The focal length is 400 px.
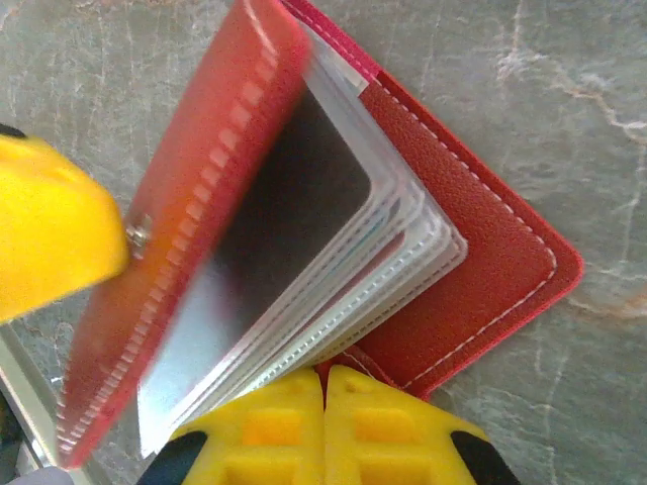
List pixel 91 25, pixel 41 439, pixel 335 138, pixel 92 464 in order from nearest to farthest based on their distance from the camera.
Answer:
pixel 335 138 → pixel 91 25 → pixel 92 464 → pixel 41 439

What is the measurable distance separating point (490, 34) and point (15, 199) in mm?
95

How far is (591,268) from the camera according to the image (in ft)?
0.233

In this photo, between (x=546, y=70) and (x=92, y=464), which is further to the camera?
(x=92, y=464)

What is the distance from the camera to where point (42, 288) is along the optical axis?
7.6 cm

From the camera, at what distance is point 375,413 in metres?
0.070

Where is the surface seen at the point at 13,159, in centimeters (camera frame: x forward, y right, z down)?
(7.8, -6.2, -1.6)

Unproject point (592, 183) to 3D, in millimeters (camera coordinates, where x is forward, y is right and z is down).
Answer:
(70, 48, -10)

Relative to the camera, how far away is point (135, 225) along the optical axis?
0.278ft

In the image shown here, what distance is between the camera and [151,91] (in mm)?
139

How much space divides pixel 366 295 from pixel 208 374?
0.143ft

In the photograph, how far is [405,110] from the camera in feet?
0.276

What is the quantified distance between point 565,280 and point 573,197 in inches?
0.60

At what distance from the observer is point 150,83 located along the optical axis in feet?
0.457

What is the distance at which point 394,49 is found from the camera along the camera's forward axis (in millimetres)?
89

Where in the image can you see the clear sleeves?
[404, 254]

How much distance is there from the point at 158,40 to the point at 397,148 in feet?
0.335

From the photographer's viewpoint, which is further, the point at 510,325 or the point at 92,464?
the point at 92,464
